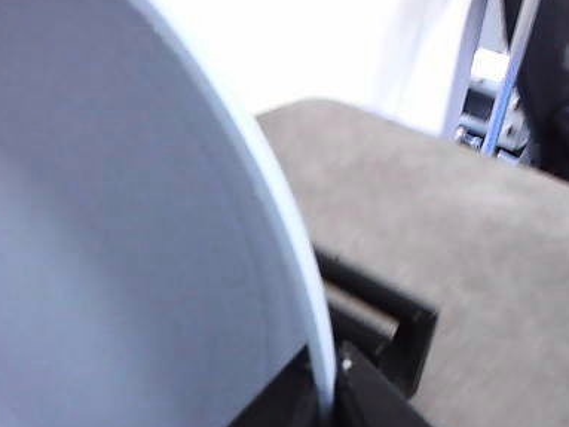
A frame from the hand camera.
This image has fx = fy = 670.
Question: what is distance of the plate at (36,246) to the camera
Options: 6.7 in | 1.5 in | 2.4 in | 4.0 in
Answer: 6.7 in

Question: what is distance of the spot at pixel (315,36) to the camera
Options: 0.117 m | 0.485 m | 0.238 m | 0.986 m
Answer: 0.986 m

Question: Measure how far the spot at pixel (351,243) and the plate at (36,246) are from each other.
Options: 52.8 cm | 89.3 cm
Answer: 52.8 cm

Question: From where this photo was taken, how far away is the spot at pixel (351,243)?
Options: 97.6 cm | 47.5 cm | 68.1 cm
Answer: 68.1 cm

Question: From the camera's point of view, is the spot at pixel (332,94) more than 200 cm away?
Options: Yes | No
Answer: No

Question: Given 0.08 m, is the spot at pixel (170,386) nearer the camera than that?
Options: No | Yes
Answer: No

